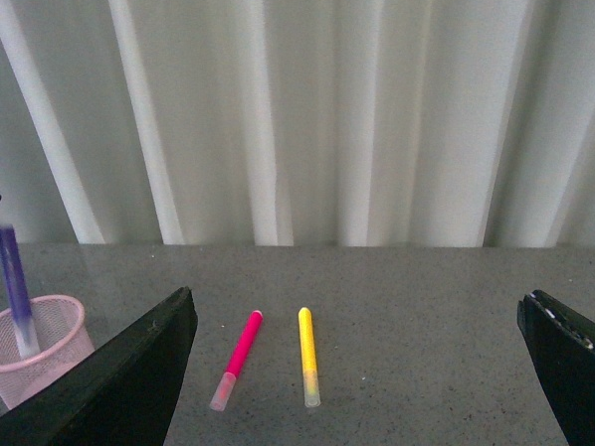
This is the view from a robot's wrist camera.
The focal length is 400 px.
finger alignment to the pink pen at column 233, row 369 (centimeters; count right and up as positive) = (-10.0, -28.6)
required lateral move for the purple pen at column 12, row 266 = left
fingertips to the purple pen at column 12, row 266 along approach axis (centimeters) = 20.1
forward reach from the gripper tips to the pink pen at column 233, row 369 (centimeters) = 20.5
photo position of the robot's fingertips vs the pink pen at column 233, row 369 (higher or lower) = higher
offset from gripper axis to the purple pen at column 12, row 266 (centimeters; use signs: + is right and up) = (-28.1, -14.7)
